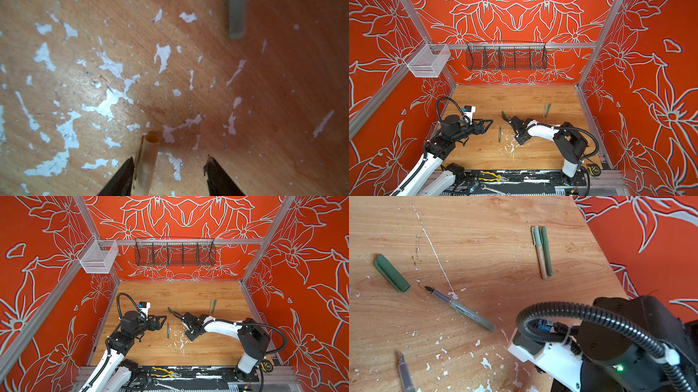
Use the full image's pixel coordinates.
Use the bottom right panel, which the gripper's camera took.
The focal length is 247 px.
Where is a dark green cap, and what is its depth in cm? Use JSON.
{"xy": [391, 274], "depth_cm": 33.5}
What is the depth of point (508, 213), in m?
0.58
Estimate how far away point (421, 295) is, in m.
0.35
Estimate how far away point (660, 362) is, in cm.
16.4
